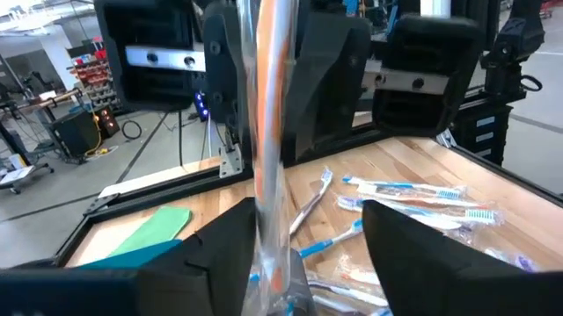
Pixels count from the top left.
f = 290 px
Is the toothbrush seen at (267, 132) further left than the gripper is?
yes
